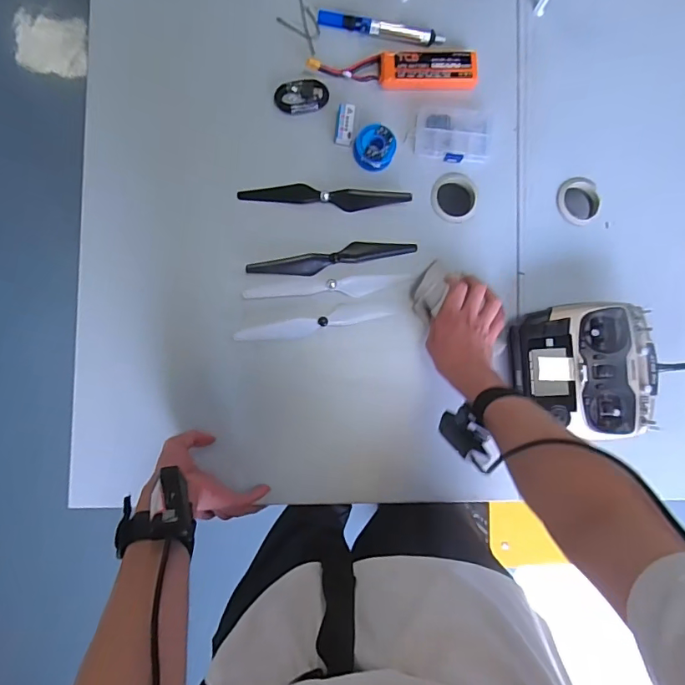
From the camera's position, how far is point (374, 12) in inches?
26.29

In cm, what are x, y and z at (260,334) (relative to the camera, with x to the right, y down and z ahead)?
(-10.8, -1.0, 61.9)

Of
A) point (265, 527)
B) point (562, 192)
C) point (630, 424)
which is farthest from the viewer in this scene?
point (265, 527)

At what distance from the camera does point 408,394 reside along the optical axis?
2.197ft

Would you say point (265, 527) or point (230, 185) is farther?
point (265, 527)

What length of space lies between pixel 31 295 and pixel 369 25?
6.027ft

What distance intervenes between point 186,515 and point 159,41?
22.50 inches

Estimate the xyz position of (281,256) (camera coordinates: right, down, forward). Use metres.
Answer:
(-0.082, -0.117, 0.636)

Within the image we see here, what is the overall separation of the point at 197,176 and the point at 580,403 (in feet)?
1.89

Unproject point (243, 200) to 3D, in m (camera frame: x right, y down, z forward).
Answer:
(-0.134, -0.191, 0.636)

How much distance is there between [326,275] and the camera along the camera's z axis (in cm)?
64.0

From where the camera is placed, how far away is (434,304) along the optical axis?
24.26 inches

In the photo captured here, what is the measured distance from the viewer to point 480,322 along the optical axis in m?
0.61

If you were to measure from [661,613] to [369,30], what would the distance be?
71.3cm

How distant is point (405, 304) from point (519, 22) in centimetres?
44.3

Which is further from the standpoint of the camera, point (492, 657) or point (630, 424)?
point (630, 424)

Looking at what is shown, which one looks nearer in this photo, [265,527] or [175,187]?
[175,187]

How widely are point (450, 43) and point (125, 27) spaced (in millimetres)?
432

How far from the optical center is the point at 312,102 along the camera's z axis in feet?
2.13

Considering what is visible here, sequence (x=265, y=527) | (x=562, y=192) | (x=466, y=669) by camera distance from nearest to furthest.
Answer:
(x=466, y=669) → (x=562, y=192) → (x=265, y=527)

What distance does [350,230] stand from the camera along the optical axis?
655 millimetres

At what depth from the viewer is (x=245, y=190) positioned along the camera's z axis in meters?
0.64

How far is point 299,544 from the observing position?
0.71 metres
